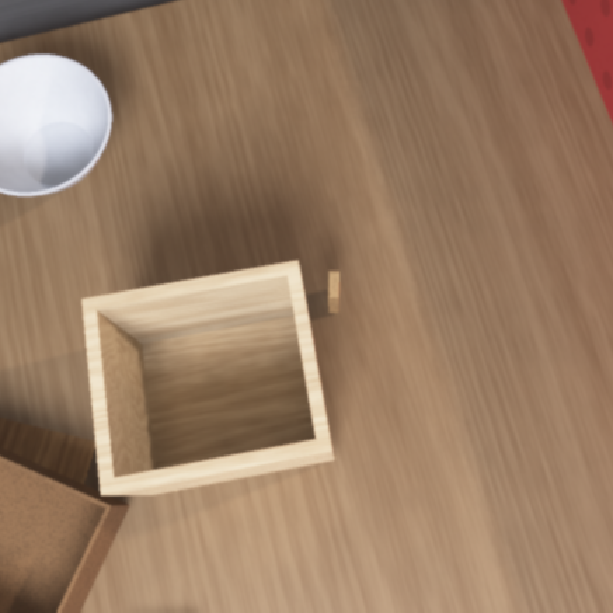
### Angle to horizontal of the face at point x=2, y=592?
about 0 deg

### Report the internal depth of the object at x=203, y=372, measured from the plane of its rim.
about 12 cm

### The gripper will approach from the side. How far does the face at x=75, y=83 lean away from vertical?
about 26 deg

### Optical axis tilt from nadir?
about 14 deg

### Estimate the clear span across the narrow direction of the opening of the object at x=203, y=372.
about 11 cm

